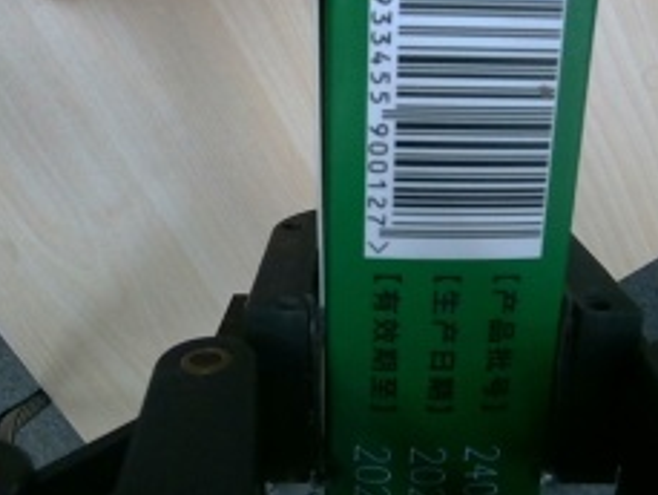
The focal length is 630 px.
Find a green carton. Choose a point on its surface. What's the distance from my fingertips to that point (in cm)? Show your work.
Where the fingertips would meet: pixel (410, 257), depth: about 11.2 cm
Green carton: pixel (443, 165), depth: about 7.2 cm
Ahead = object depth - fingertip depth = 7.2 - 11.2 = -4.0 cm
Right of the fingertips: about 0.1 cm
Down from the fingertips: about -1.3 cm
Straight-line distance = sqrt(ahead^2 + right^2 + down^2) = sqrt((-4.0)^2 + 0.1^2 + (-1.3)^2) = 4.2 cm
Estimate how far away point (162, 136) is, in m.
0.321
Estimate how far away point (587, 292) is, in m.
0.081
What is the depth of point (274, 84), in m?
0.323
